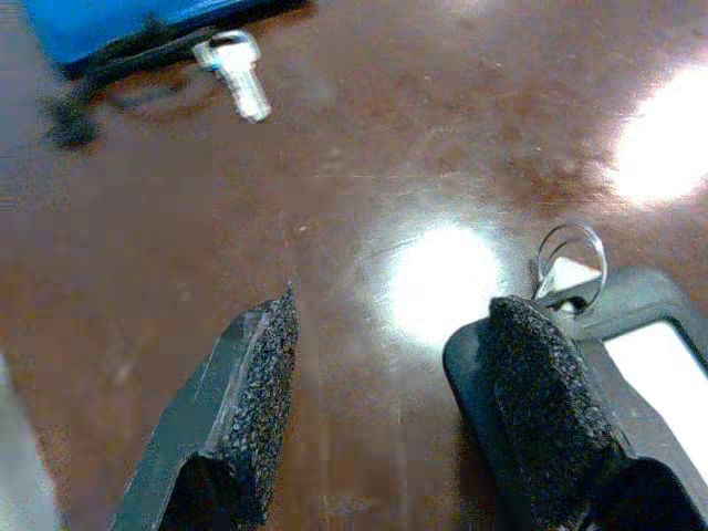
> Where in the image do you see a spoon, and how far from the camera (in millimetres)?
Spoon not visible.
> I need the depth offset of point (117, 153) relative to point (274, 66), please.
About -24 mm.
